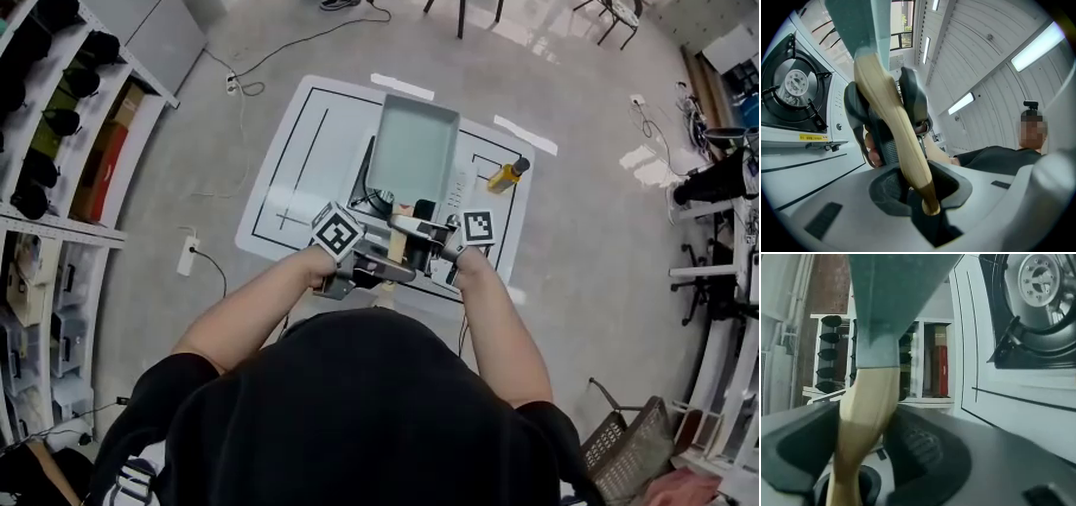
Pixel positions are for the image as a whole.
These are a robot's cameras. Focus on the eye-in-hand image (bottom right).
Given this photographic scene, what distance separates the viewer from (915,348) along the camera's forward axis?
1.841 meters

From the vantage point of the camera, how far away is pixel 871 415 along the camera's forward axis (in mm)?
85

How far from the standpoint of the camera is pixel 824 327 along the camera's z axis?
1.428m

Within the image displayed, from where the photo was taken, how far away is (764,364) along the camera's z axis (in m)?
1.231

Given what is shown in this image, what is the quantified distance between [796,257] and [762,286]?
1.095 metres

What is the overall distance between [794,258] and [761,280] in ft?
3.232

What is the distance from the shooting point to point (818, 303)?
72.06 inches

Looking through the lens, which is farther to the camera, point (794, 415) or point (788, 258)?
point (788, 258)

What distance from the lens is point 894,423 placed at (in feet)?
0.307

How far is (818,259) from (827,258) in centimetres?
18.9

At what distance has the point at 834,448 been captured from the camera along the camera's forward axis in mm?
91

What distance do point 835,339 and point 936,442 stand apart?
1.802m

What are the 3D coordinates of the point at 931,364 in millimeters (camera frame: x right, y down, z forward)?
(190, -208, 2119)

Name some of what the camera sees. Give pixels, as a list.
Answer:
- stove (1055, 290)

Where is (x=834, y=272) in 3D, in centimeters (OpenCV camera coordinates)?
(-136.0, -185.4, 177.9)

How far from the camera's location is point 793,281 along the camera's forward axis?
1.476m

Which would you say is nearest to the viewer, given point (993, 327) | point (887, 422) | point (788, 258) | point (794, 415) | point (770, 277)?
point (794, 415)

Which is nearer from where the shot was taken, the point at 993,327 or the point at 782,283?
the point at 993,327
